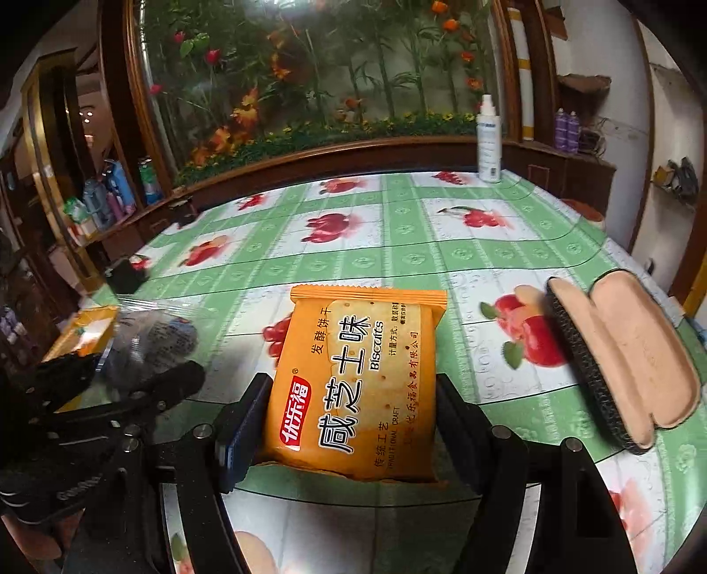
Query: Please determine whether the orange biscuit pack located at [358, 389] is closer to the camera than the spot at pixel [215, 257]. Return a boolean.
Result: True
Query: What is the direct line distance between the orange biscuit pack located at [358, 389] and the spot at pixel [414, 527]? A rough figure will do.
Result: Best guess: 8 centimetres.
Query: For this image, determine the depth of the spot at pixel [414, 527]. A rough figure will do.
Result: Somewhere near 10 centimetres.
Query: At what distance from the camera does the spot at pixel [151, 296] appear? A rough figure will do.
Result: 32 centimetres, roughly.
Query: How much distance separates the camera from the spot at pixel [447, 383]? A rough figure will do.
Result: I'd estimate 10 centimetres.
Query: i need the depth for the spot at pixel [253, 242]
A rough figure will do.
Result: It's 37 centimetres away.
